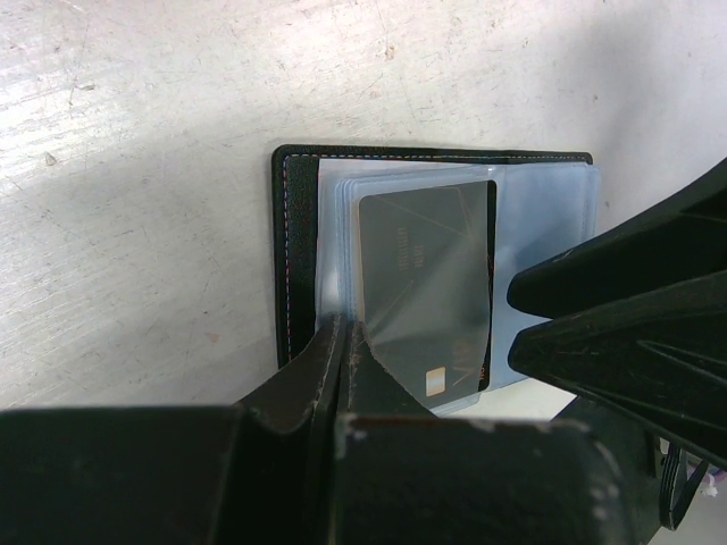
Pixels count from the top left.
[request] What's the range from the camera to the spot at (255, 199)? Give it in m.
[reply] The camera is 0.134 m from the spot at (255, 199).
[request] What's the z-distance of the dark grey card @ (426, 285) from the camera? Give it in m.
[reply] 0.158 m from the camera.
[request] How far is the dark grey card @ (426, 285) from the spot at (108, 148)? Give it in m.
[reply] roughly 0.105 m
